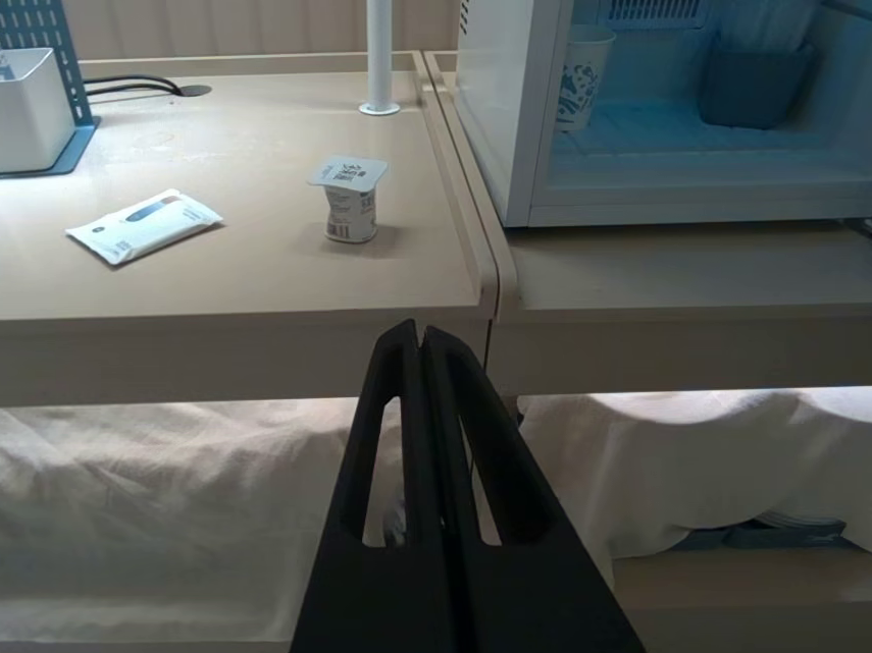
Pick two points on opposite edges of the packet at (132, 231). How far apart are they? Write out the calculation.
Real size ≈ 12.1 cm
Edge pixels: (89, 249), (202, 204)
Size in the image = sqrt((202 - 89)^2 + (249 - 204)^2) = 122 px
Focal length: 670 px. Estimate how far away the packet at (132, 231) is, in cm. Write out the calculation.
Depth = focal length * real size / size in the image = 670 * 12.1 / 122 = 66.5 cm
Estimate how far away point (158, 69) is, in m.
1.06
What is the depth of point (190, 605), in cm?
88.1
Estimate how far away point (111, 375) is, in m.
0.58
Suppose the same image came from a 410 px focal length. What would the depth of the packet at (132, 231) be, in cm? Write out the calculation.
Depth = focal length * real size / size in the image = 410 * 12.1 / 122 = 40.7 cm
